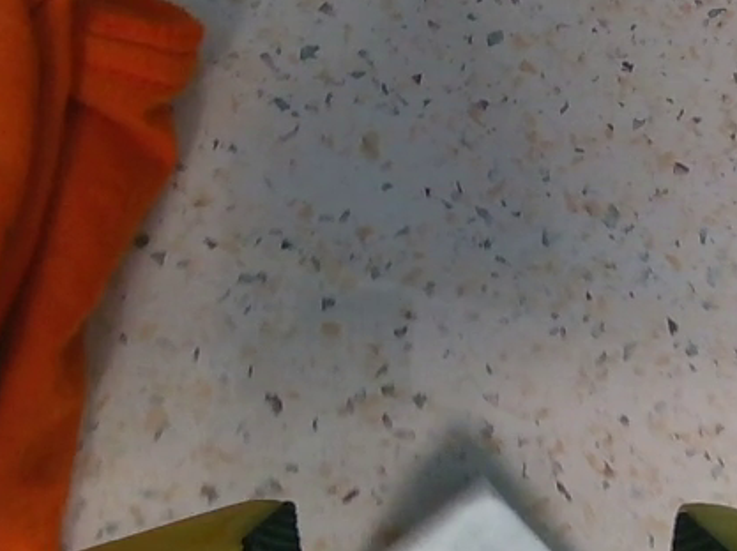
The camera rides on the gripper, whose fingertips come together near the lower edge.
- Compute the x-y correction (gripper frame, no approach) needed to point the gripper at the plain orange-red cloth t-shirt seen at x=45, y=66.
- 2.5 in left and 2.2 in up
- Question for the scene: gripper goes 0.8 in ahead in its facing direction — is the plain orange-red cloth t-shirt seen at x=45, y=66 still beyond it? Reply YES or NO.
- YES
